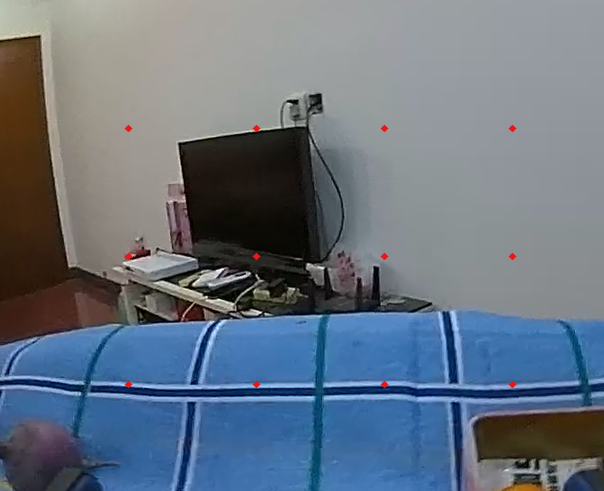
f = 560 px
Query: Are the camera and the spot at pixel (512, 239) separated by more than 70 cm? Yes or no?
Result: yes
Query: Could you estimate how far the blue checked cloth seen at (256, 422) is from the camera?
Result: Roughly 30.9 cm.
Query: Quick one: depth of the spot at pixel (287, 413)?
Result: Approximately 30.9 cm.
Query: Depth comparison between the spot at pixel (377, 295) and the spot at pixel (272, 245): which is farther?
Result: The more distant is the spot at pixel (272, 245).
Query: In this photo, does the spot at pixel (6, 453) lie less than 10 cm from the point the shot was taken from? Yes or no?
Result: no
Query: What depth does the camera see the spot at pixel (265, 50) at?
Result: About 202.7 cm.
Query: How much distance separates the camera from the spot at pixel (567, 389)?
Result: It's 28.3 cm away.
